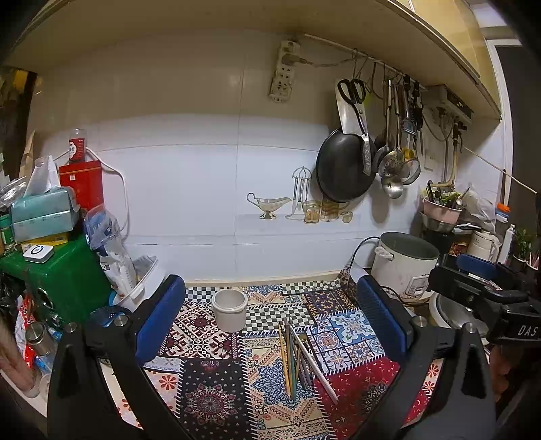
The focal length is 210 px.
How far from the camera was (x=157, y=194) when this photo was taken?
52.4 cm

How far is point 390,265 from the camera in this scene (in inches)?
23.50

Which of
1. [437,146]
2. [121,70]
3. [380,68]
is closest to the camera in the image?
[121,70]

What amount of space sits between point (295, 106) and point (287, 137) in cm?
9.7

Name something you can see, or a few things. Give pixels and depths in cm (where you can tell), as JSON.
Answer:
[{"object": "green box", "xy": [57, 271]}, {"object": "white rice cooker", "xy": [404, 263], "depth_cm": 55.1}, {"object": "empty white cup", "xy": [230, 309], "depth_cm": 45.2}, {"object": "patterned mat", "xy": [216, 399]}]

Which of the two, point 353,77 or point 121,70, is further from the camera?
point 353,77

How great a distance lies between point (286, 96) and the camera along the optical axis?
503 millimetres

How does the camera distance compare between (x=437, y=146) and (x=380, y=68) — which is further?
(x=437, y=146)

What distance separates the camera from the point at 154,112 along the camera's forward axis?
17.84 inches

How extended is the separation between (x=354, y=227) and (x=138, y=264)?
0.725 metres

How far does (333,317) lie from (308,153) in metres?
0.498

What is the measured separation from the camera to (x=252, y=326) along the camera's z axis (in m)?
0.512

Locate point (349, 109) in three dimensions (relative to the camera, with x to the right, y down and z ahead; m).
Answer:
(0.221, -0.306, 0.499)

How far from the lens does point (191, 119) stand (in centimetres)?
48.7

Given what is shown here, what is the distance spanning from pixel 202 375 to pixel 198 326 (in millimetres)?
162

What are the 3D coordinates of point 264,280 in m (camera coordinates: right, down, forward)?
(-0.022, 0.209, 0.678)

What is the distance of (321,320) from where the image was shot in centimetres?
54.7

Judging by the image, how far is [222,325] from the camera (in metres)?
0.474
